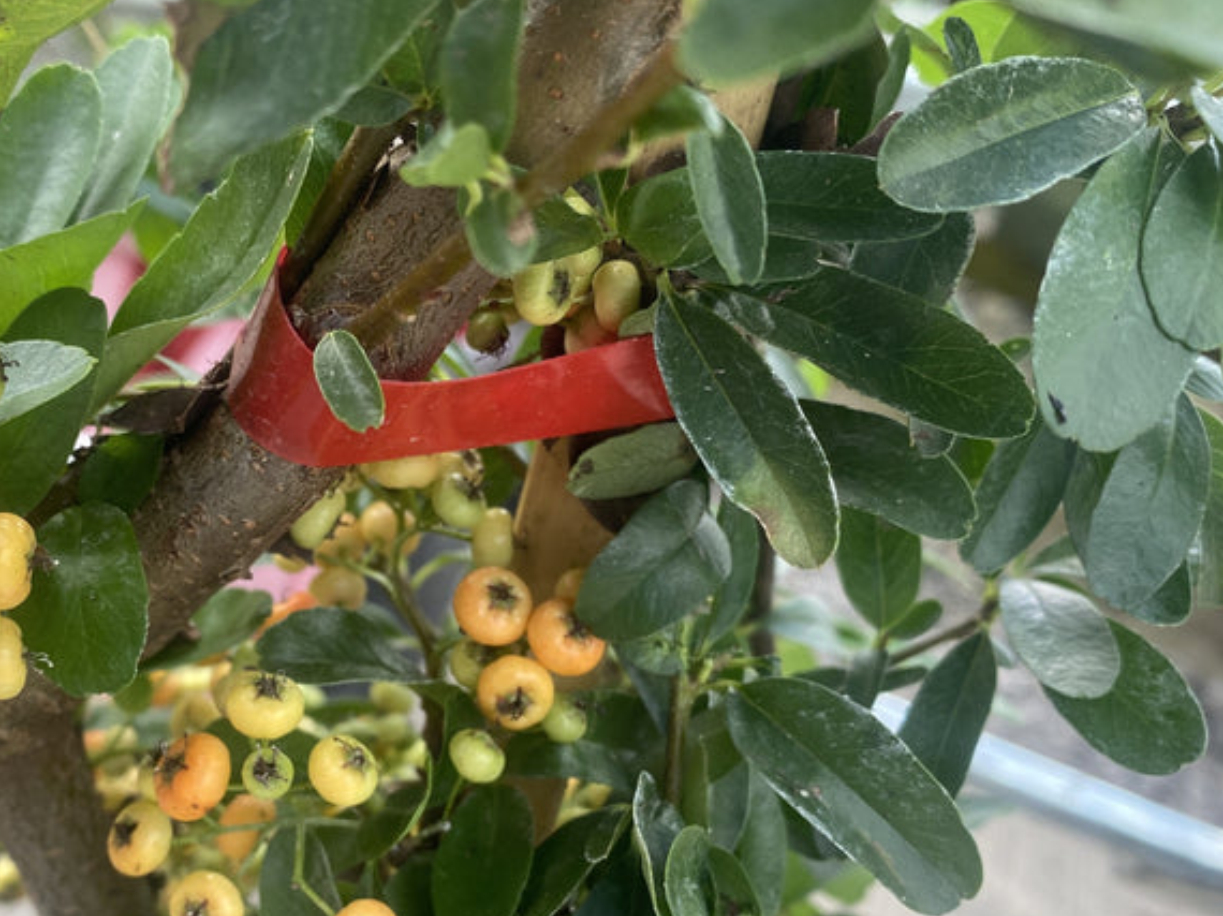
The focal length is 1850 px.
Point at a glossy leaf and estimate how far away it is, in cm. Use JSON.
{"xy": [1106, 316], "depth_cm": 24.1}
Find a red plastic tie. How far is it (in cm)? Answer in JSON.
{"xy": [436, 402], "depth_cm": 26.8}
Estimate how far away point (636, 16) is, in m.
0.238
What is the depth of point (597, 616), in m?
0.292
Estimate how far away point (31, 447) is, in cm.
27.3
